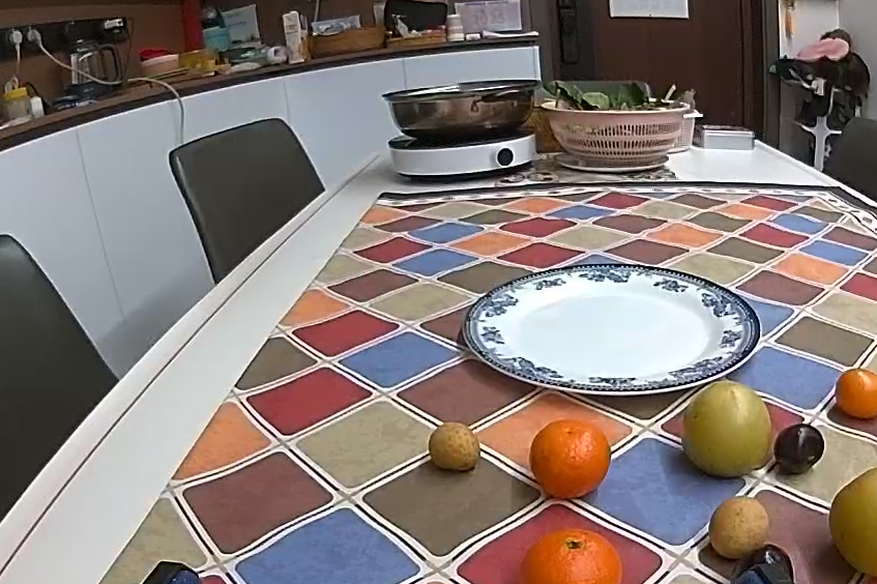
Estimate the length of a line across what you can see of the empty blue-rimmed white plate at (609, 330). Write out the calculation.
Real span ≈ 21.9 cm
Edges: (461, 328), (761, 328)
Apparent span = 761 - 461 = 300 px
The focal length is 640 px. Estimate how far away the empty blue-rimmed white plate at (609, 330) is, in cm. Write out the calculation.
Distance from the camera = focal length × real span / apparent span = 640 × 21.9 / 300 = 46.7 cm
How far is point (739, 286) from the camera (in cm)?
52.6
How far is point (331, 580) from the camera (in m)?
0.274
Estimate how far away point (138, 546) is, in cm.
29.9
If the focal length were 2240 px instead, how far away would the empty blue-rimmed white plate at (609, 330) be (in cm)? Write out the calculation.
Distance from the camera = focal length × real span / apparent span = 2240 × 21.9 / 300 = 163.5 cm
